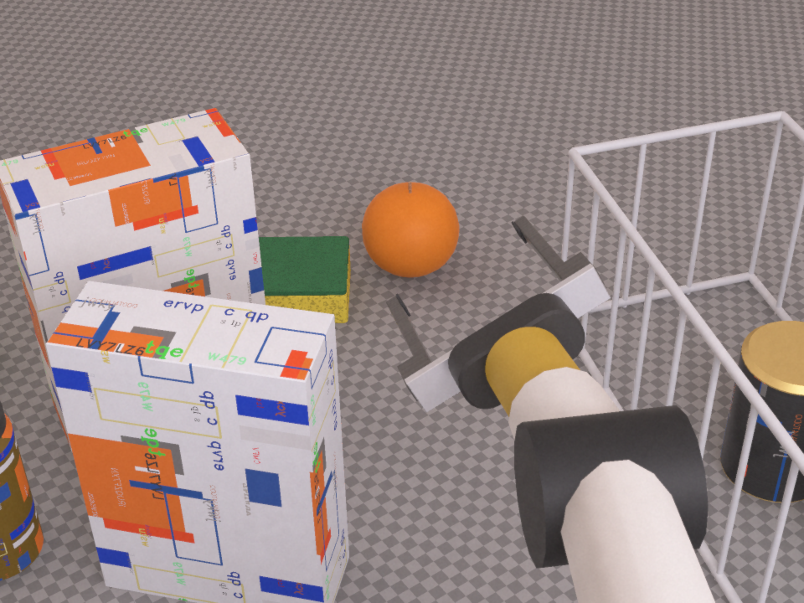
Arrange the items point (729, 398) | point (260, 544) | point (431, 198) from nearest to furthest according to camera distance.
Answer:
1. point (260, 544)
2. point (729, 398)
3. point (431, 198)

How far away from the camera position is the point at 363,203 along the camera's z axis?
119.5cm

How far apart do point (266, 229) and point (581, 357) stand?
0.320 m

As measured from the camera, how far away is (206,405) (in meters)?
0.723

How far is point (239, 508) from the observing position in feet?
2.536

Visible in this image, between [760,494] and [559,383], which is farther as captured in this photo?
[760,494]

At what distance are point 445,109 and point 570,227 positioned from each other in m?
0.234

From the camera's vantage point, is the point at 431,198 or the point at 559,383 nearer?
the point at 559,383

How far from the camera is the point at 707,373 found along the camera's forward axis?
100.7cm

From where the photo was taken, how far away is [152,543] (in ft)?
2.668

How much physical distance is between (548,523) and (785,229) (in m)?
0.674

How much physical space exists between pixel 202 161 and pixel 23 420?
0.890 feet

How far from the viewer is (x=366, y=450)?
0.949 metres

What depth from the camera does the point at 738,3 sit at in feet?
4.911

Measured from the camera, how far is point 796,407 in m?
0.841

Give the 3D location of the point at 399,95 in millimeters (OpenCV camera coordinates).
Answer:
(-2, -214, 1347)

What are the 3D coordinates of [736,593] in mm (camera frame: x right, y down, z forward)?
(215, 188, 835)
